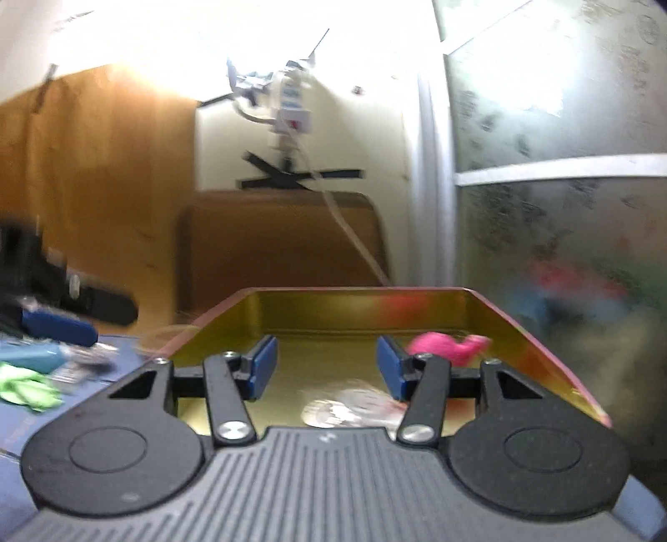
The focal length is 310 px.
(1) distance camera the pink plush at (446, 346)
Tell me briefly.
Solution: Roughly 0.265 meters.
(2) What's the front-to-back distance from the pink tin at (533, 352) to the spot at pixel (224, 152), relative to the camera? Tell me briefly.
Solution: The spot at pixel (224, 152) is 0.304 meters farther back.
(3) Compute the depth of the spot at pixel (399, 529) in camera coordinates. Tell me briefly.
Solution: It's roughly 0.032 meters from the lens.
